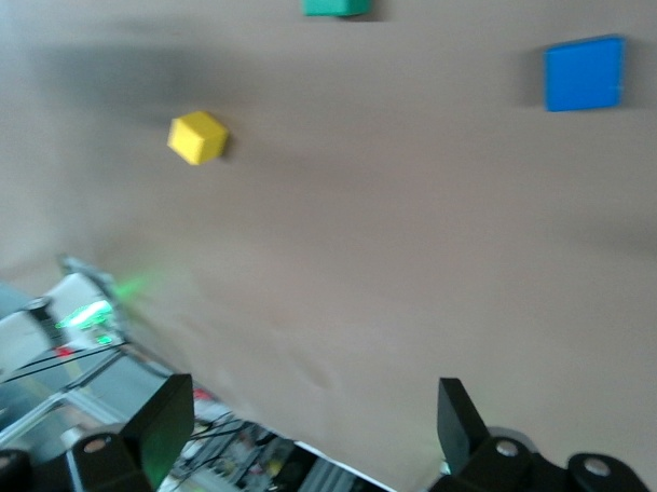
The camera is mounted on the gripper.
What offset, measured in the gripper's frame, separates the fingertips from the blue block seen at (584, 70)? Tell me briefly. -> 0.193 metres right, 0.166 metres up and 0.171 metres forward in the gripper frame.
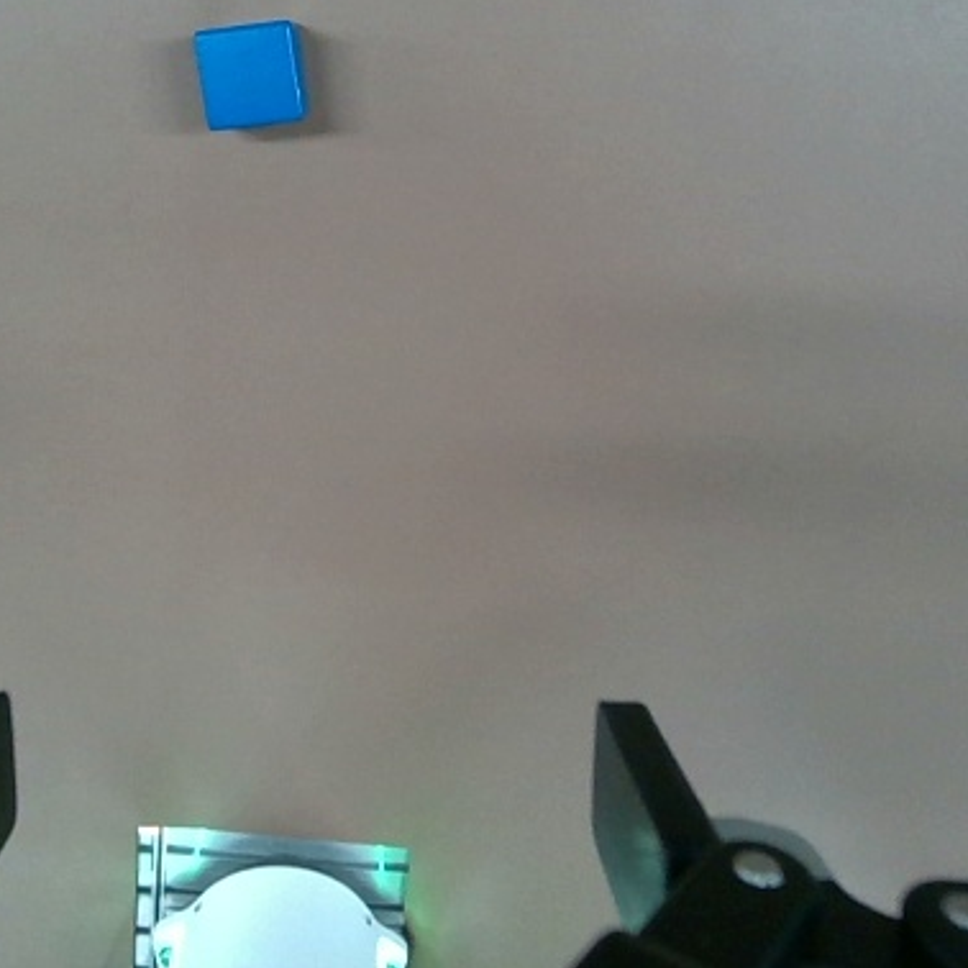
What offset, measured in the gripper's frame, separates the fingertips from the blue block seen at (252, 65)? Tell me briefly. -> 0.050 metres left, 0.169 metres up and 0.354 metres forward in the gripper frame.
